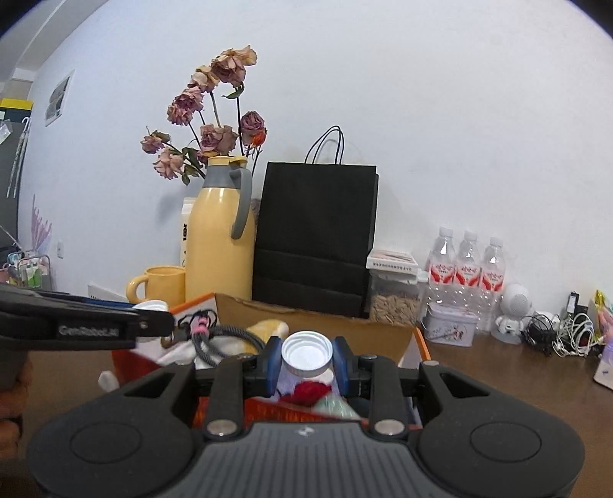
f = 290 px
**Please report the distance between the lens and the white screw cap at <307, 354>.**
12.4 cm

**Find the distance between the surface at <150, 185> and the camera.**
84.7 cm

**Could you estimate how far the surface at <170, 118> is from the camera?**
56.3 cm

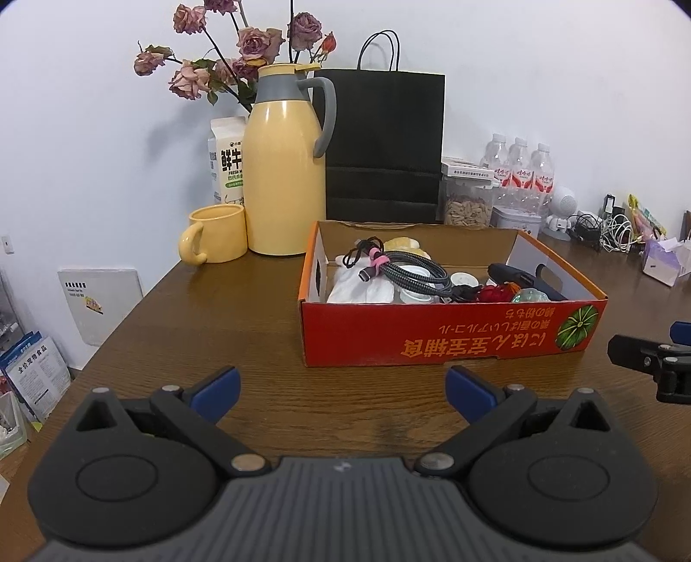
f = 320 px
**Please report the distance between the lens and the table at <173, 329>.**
33.7 cm

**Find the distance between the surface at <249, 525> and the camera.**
4.1 cm

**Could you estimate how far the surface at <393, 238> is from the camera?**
44.1 cm

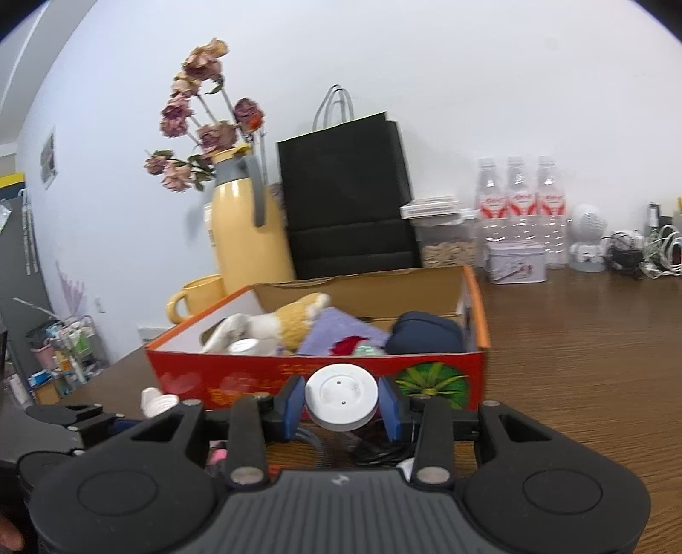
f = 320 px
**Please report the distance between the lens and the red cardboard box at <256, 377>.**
24.6 cm

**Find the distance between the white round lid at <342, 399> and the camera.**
12.3 cm

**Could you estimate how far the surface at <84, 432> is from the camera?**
13.7 cm

